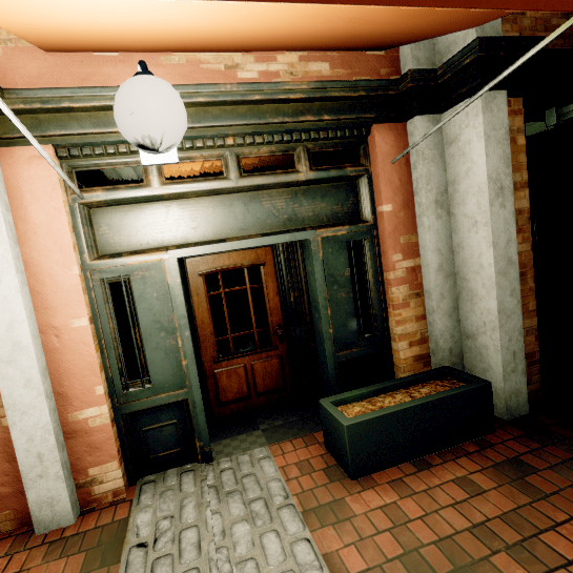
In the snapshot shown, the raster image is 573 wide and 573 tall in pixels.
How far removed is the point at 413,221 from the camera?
12.1ft

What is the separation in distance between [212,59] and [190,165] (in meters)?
0.92

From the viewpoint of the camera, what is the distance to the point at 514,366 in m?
3.41

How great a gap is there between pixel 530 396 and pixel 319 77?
3936mm

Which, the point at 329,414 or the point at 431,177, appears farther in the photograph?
the point at 431,177

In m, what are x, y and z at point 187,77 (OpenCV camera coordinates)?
(-0.87, -1.82, 2.92)

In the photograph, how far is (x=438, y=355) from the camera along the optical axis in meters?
3.72

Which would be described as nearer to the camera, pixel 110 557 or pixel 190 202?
pixel 110 557

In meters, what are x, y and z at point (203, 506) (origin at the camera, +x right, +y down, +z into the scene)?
(-0.68, 1.79, 2.66)

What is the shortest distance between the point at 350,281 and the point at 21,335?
303cm

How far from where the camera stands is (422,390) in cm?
317

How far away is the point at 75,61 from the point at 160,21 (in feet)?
4.38

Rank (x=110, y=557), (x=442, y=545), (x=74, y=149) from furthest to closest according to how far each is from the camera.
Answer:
(x=74, y=149), (x=110, y=557), (x=442, y=545)

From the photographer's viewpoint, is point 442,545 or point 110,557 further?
point 110,557

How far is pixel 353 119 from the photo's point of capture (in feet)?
11.2

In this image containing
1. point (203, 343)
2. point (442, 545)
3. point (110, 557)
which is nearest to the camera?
point (442, 545)

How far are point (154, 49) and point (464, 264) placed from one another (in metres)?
3.47

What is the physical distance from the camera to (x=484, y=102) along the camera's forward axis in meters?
3.13

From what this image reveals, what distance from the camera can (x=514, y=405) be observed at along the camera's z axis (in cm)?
343

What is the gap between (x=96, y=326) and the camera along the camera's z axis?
9.53ft

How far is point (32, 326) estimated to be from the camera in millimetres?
2559

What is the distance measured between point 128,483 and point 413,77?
462cm

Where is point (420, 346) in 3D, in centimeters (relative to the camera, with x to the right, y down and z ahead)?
(147, 67, 380)
